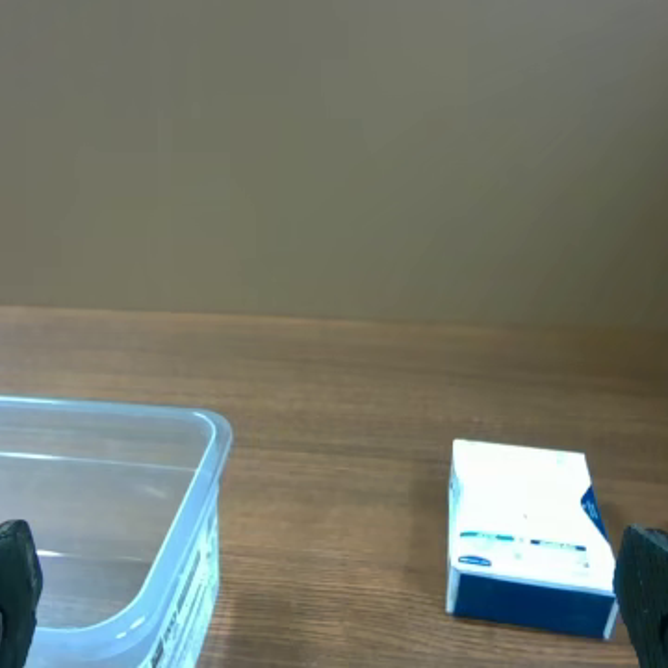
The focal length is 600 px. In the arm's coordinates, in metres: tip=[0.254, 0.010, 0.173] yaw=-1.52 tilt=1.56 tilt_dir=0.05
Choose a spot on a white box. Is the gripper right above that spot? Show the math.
White box: at (526, 529)
Spot straight below the gripper: below the picture
Error right in the picture ~ 0.095 m
Error up in the picture ~ 0.161 m
Picture right, in the arm's axes = (cos(yaw), sin(yaw)) = (cos(-1.52), sin(-1.52)) = (0.051, -0.999)
Picture up, in the arm's axes = (-sin(yaw), cos(yaw)) = (0.999, 0.051)
Move = error right * picture right + error up * picture up = 0.095 * (0.051, -0.999) + 0.161 * (0.999, 0.051) = (0.166, -0.087) m
Goal = tip + move = (0.254, 0.010) + (0.166, -0.087) = (0.420, -0.077) m
Length of the move = sqrt(0.166**2 + (-0.087)**2) = 0.187 m
Lined up (within 0.02 m)? 0.187 >= 0.02, so no
